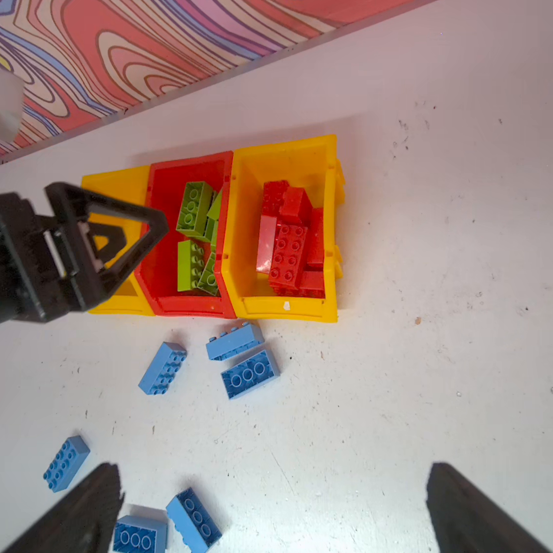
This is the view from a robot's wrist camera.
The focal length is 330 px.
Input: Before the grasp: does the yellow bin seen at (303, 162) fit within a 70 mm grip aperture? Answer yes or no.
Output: No
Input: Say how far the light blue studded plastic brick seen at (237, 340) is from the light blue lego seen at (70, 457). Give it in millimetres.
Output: Around 293 mm, point to point.
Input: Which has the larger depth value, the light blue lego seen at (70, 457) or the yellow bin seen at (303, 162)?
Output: The light blue lego is more distant.
